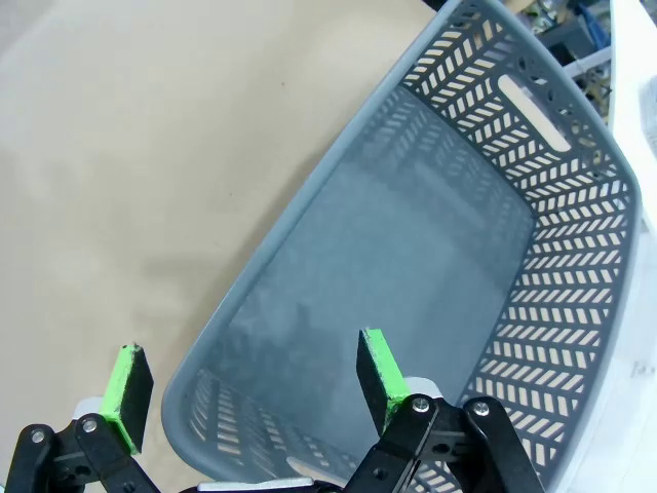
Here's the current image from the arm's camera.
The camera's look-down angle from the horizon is 69°.
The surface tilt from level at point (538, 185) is 87°.
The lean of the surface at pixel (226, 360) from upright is 88°.
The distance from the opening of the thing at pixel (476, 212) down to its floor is 0.117 metres.
